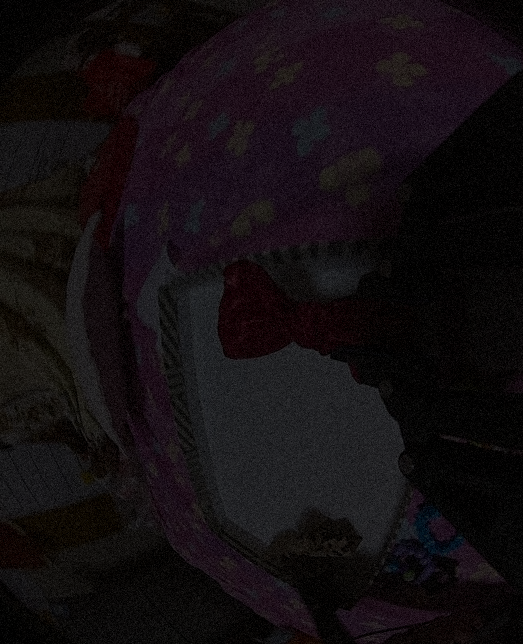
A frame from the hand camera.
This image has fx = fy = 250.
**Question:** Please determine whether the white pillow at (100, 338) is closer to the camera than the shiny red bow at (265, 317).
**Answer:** No.

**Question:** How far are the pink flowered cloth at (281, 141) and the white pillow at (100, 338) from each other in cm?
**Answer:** Approximately 38 cm.

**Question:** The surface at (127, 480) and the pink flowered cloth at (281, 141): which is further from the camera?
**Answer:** The surface at (127, 480).

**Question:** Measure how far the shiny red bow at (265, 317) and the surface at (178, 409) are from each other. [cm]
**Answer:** Approximately 17 cm.

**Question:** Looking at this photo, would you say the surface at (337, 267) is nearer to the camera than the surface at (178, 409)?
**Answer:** Yes.

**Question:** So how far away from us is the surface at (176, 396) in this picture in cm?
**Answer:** Approximately 23 cm.

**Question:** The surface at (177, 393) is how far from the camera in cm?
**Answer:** Approximately 23 cm.

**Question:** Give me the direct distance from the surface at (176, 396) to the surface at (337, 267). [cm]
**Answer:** Approximately 19 cm.

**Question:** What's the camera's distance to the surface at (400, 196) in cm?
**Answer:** Approximately 7 cm.

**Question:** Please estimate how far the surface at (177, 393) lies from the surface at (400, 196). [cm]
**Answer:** Approximately 24 cm.

